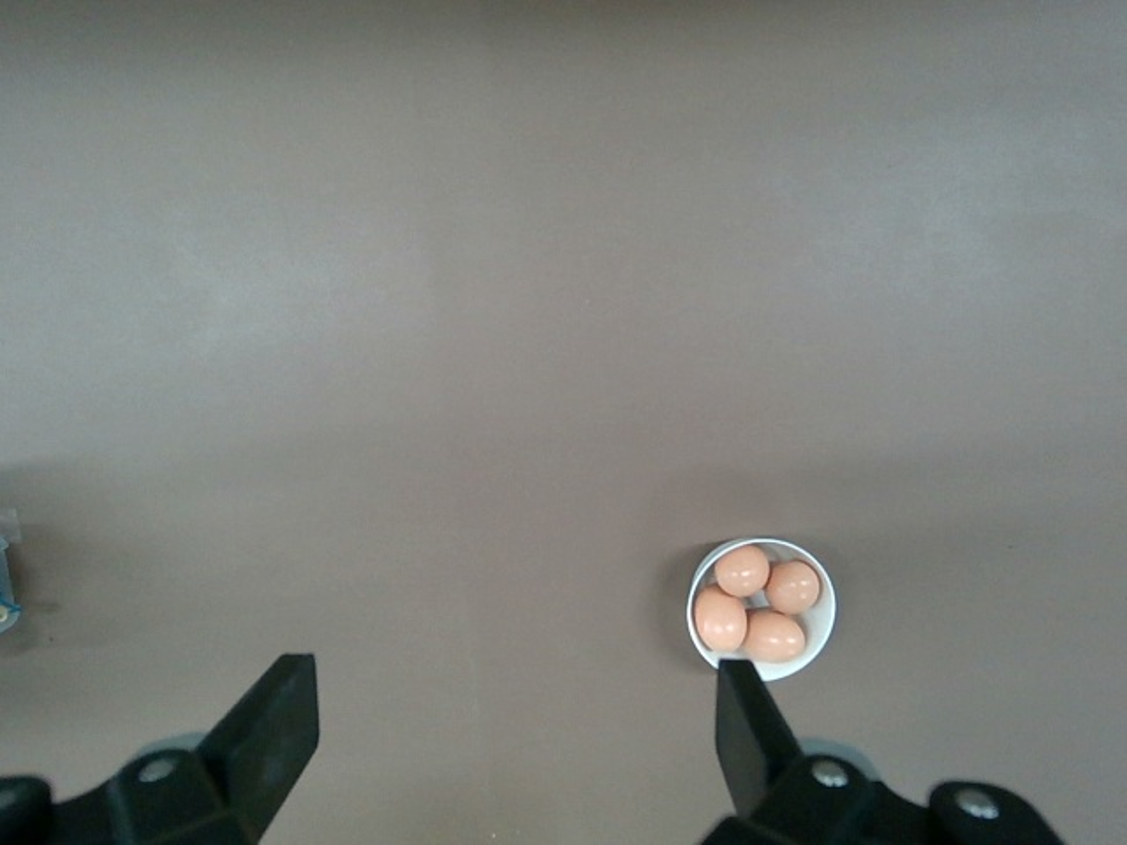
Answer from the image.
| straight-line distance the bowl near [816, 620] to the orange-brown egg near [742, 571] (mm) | 76 |
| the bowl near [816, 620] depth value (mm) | 539 |
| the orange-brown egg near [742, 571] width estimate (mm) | 43 |
